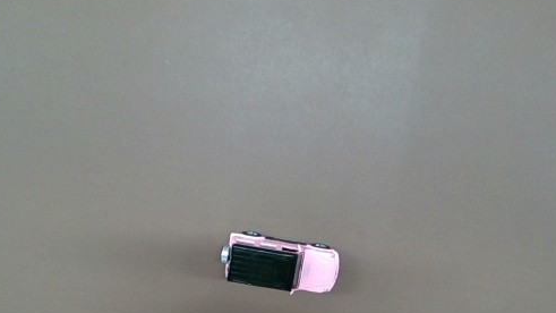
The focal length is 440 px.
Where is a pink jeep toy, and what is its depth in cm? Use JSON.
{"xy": [263, 261], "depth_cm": 46.4}
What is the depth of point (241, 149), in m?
0.493
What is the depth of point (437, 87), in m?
0.474
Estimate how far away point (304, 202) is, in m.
0.501
